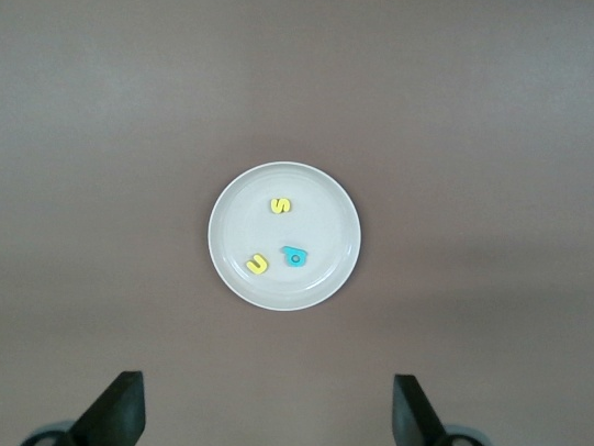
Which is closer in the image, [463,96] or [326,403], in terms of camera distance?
[463,96]

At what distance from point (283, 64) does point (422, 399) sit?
1.598ft

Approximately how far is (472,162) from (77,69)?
525 millimetres

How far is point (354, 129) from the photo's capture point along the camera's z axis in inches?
21.67

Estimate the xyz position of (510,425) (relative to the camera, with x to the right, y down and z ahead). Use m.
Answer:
(0.314, 0.298, 0.613)

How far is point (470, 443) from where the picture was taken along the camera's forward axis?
0.10m

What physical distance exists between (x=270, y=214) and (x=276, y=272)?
80 mm

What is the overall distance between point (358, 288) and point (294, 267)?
0.305 feet

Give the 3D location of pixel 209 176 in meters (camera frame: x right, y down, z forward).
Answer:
(-0.116, -0.062, 0.564)

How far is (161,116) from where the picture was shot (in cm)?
55.3

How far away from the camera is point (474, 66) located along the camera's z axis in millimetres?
535

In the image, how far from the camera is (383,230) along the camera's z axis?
571 mm

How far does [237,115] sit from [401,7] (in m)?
0.24

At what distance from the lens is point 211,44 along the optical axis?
0.54 meters

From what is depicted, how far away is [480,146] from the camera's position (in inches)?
21.68

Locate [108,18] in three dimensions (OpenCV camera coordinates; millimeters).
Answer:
(-237, -257, 535)

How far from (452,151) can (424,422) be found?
491mm

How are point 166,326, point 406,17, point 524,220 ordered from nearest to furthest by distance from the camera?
1. point 406,17
2. point 524,220
3. point 166,326

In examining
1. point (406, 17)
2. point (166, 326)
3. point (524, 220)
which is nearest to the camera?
point (406, 17)

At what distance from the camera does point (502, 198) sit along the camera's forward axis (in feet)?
1.84

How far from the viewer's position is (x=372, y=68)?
1.764 feet

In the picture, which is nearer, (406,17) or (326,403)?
(406,17)

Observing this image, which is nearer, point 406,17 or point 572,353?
point 406,17
